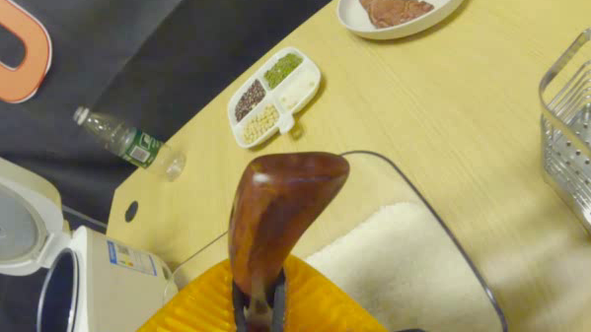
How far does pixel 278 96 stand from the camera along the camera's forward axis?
45.5 cm

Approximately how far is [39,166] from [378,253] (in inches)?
36.01

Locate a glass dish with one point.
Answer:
(479, 296)

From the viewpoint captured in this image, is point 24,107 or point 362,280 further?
point 24,107

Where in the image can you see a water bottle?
[123, 142]

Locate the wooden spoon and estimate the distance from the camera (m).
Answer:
[280, 216], 0.090 m

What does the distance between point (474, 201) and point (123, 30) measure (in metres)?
0.677

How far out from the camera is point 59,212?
0.292 metres

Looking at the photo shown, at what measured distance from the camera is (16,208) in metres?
0.263

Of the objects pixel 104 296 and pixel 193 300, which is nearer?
pixel 193 300

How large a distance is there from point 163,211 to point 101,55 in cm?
40.8

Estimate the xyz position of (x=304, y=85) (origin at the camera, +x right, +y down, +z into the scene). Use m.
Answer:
(0.014, -0.126, 0.426)

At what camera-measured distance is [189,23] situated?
0.546 meters

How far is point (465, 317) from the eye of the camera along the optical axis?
17.5 centimetres

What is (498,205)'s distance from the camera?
8.10 inches

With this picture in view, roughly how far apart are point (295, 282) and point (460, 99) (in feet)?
0.817

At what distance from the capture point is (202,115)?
0.615m

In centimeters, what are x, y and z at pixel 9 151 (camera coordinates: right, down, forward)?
(-81.3, -2.0, 63.7)

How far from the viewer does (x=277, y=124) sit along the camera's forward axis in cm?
41.9

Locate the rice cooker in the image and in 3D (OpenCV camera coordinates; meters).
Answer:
(94, 275), at (-0.188, 0.128, 0.246)

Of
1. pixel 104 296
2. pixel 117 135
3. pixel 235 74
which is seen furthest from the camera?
pixel 235 74
